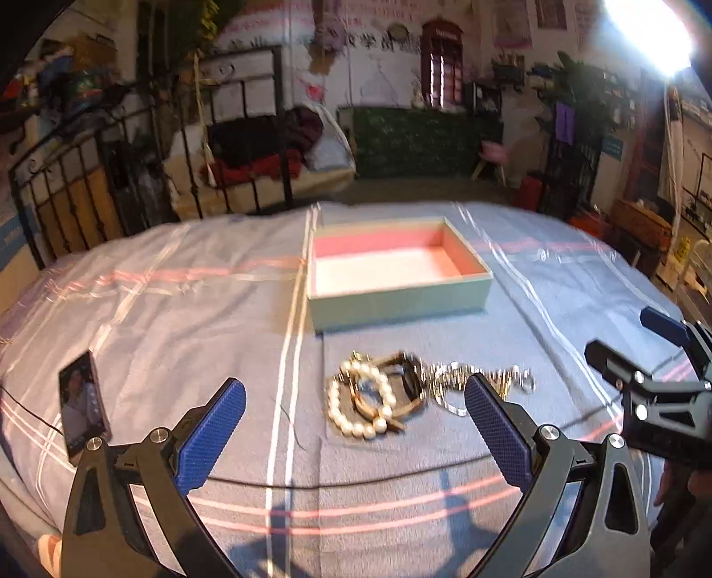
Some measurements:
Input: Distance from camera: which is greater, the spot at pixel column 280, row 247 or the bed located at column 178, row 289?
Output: the spot at pixel column 280, row 247
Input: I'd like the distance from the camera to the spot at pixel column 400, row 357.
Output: roughly 22.7 centimetres
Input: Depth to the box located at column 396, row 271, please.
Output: roughly 36.6 centimetres
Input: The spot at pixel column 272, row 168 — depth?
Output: roughly 134.2 centimetres
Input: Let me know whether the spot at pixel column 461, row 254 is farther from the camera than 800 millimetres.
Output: no
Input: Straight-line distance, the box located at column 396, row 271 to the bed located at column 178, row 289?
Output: roughly 33.1 centimetres
